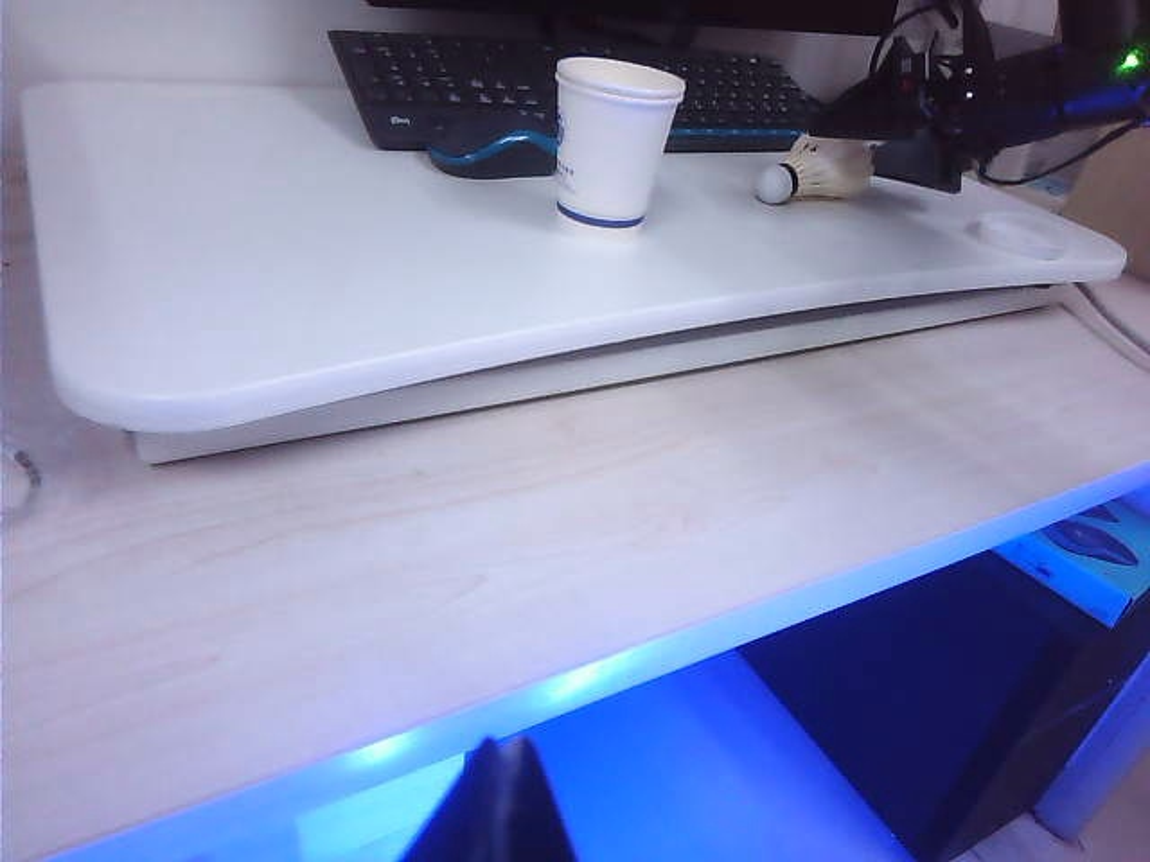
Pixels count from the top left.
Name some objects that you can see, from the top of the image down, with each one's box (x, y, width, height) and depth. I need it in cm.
black keyboard: [329, 31, 489, 120], 59.5 cm
white paper cup: [555, 57, 130, 171], 45.2 cm
black computer mouse: [426, 111, 131, 69], 56.3 cm
blue box: [995, 499, 155, 130], 86.9 cm
black computer case: [742, 553, 408, 309], 96.7 cm

